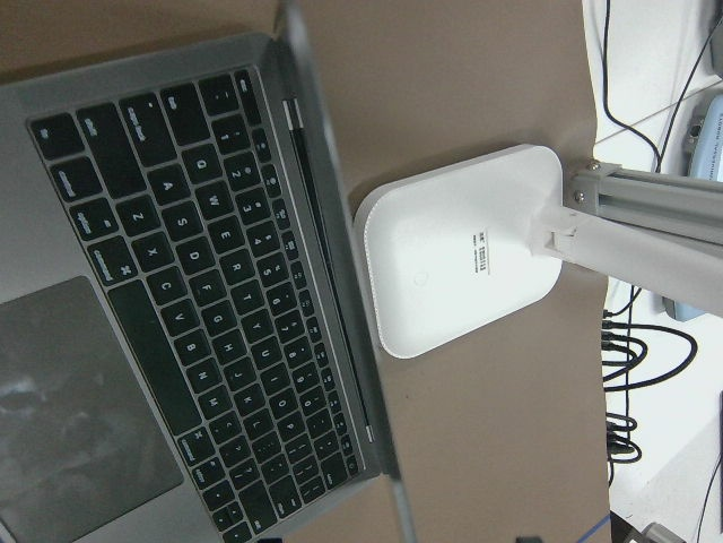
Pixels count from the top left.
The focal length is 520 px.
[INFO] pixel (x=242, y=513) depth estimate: 33.7 centimeters
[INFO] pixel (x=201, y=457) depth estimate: 31.1 centimeters
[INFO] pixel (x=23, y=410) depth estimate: 25.5 centimeters
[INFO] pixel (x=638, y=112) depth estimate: 60.3 centimeters
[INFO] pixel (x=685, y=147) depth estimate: 66.8 centimeters
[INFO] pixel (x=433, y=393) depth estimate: 40.7 centimeters
